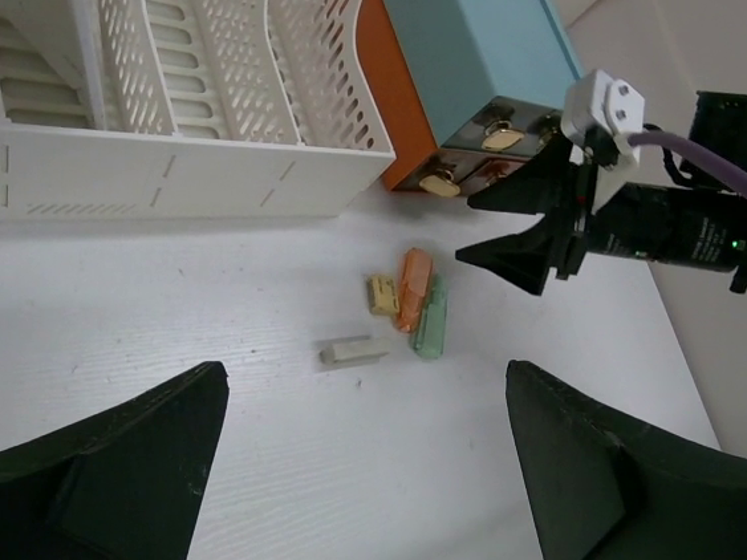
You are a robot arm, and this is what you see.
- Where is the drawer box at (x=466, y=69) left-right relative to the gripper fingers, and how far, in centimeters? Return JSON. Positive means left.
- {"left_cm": -7.2}
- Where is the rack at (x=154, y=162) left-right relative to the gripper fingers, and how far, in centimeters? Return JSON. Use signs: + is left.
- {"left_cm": 12.4}
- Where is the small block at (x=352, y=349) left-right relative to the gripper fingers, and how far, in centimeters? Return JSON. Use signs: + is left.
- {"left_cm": 1.7}
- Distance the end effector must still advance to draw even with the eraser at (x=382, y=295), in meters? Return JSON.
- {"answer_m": 0.206}
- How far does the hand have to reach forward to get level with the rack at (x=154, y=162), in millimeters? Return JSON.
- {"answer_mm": 171}
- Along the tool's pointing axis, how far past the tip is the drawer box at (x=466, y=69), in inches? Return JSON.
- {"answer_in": 12.7}
